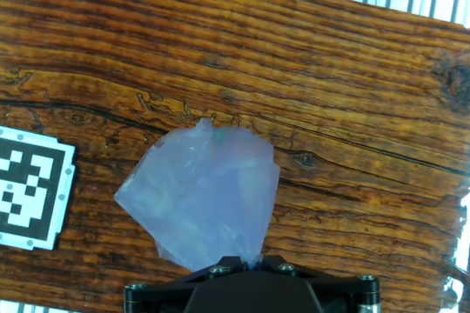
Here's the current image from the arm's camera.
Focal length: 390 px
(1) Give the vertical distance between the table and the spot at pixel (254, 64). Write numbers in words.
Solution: Zero inches.
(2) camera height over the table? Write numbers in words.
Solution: Twenty-six inches.
